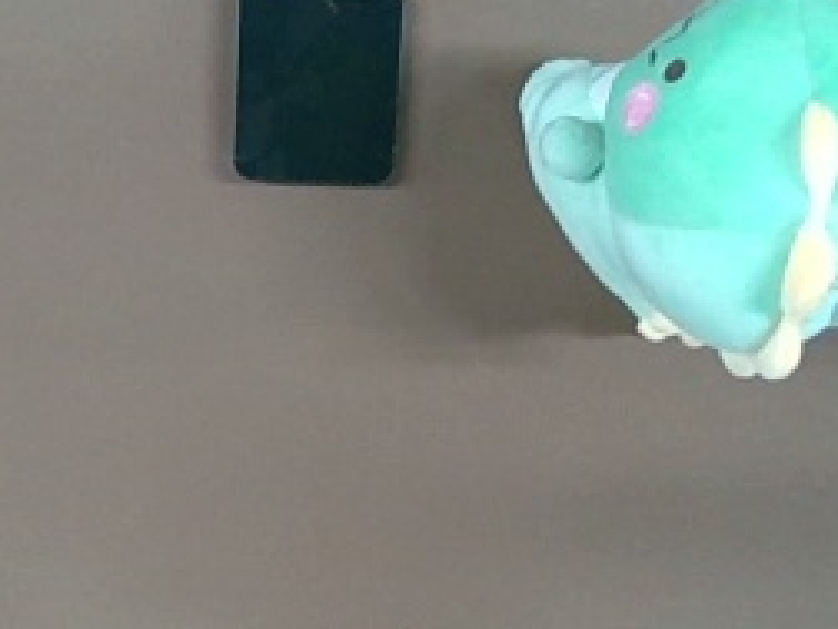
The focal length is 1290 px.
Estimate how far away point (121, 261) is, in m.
0.597
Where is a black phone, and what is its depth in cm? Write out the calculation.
Position in the image: (320, 51)
Edges: (238, 83), (401, 87)
Span in pixels = √((401 - 238)² + (87 - 83)²) = 163 px
Real span ≈ 7.2 cm
Depth = focal length · real span / span in pixels = 1290 · 7.2 / 163 = 57.0 cm
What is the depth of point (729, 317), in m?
0.430
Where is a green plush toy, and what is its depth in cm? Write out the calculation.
Position in the image: (726, 171)
Edges: (681, 24), (806, 340)
Span in pixels = √((806 - 681)² + (340 - 24)²) = 340 px
Real span ≈ 11.2 cm
Depth = focal length · real span / span in pixels = 1290 · 11.2 / 340 = 42.5 cm
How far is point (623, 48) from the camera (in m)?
0.570
